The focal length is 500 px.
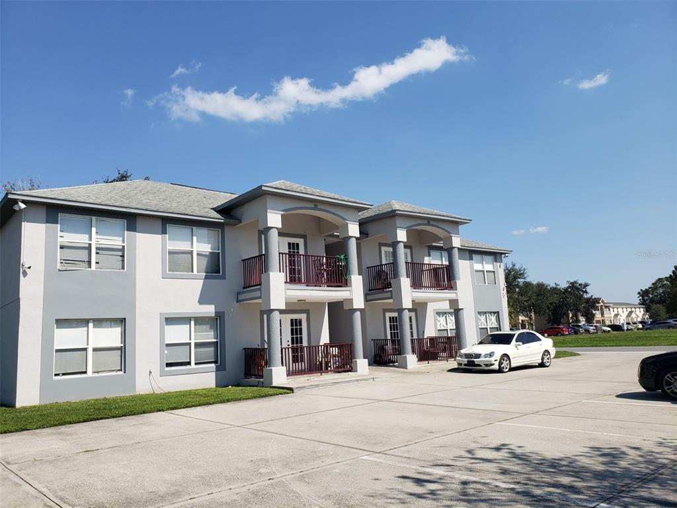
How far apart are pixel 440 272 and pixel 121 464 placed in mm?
19286

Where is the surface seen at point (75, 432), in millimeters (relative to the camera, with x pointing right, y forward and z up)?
(-5376, 10219, -3649)

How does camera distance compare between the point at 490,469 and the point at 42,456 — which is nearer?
the point at 490,469

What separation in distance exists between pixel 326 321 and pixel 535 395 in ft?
34.3

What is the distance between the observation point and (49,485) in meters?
6.41

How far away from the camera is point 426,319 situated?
85.9ft

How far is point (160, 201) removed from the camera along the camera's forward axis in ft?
59.3

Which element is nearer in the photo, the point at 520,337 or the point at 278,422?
the point at 278,422

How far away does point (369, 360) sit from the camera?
2367 cm

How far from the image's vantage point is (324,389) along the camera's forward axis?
16.4 meters

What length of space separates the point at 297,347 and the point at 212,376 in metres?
3.20

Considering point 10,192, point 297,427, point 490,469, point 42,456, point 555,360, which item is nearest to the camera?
point 490,469

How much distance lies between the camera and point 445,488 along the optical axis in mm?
5535

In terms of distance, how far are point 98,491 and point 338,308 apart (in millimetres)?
18598

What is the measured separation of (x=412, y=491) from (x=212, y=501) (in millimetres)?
2197

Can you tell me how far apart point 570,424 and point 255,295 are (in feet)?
38.2

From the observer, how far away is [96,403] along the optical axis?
45.5 feet

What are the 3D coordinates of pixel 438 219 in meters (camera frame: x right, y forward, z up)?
(4.75, 23.89, 1.66)

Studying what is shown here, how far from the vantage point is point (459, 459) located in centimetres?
672

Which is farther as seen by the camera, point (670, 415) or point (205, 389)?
point (205, 389)

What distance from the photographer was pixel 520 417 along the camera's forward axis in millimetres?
9617

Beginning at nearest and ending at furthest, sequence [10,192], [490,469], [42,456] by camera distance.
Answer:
[490,469], [42,456], [10,192]

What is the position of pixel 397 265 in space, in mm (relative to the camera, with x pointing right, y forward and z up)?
(2620, 22422, -518)
